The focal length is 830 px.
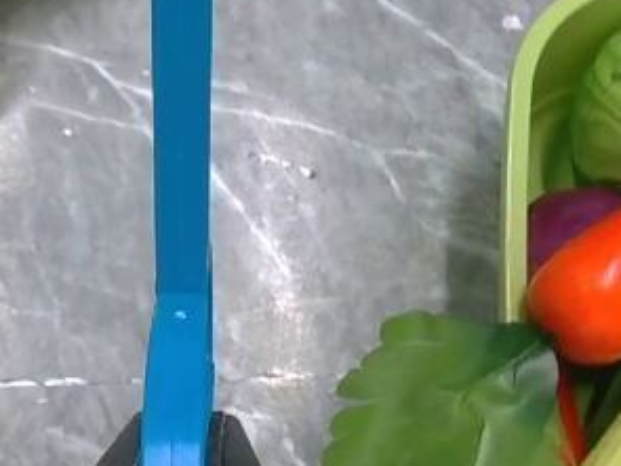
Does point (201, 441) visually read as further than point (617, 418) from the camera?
No

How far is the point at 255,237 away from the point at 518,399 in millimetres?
155

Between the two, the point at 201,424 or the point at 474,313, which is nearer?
the point at 201,424

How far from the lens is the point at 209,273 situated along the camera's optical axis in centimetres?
12.2

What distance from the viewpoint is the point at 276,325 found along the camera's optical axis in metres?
0.389

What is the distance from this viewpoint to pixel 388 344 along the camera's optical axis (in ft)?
0.998

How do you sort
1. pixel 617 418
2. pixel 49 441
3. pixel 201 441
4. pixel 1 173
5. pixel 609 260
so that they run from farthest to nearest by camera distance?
pixel 1 173 > pixel 49 441 > pixel 617 418 > pixel 609 260 > pixel 201 441

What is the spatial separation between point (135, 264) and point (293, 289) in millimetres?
76

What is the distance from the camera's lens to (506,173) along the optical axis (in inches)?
13.38

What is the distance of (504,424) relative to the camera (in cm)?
29.5

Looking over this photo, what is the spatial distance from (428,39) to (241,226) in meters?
0.139

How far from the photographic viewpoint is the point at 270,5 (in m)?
0.442

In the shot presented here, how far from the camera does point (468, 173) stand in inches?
16.71

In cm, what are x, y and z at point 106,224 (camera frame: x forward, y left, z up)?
(39.5, 9.9, 0.4)

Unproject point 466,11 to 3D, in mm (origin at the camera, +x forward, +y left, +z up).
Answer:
(453, -78, 112)

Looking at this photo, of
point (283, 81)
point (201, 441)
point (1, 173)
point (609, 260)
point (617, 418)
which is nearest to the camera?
point (201, 441)

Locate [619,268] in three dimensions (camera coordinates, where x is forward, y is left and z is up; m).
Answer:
(0.300, -0.106, -0.013)

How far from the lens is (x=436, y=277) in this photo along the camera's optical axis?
0.406 metres

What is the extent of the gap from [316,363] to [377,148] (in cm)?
11.2

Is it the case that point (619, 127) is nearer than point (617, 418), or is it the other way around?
point (617, 418)

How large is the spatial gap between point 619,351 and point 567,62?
0.152 m

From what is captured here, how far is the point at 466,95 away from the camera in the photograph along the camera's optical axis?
43.8cm

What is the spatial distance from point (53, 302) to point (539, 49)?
23.8cm
